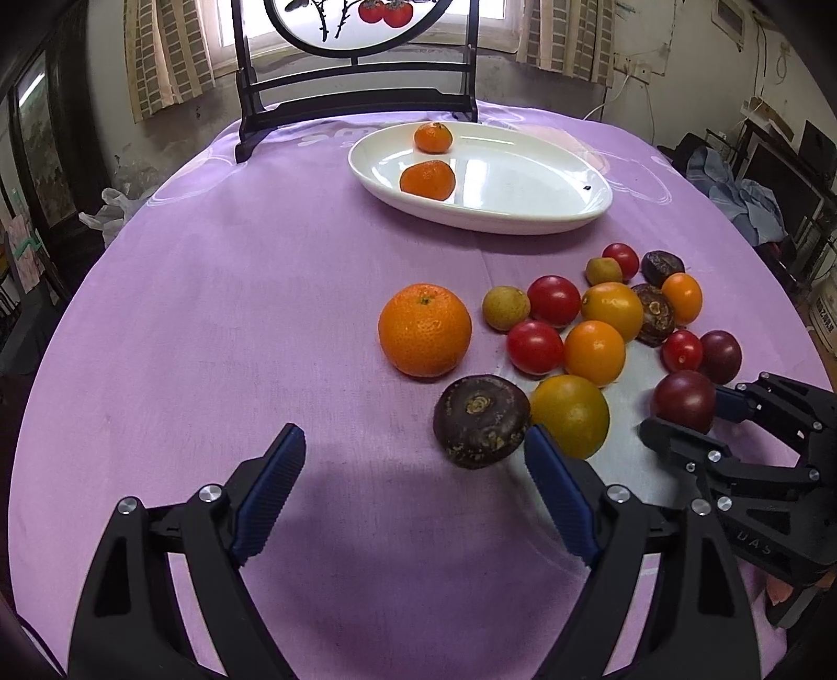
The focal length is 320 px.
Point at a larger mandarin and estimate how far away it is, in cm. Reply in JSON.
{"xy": [425, 330], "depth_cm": 14.0}
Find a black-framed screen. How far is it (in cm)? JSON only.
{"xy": [355, 104], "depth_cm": 38.2}
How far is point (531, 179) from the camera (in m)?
0.290
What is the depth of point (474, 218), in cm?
19.5
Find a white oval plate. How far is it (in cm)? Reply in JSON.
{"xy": [523, 221], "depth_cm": 18.8}
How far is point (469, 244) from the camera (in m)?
0.225
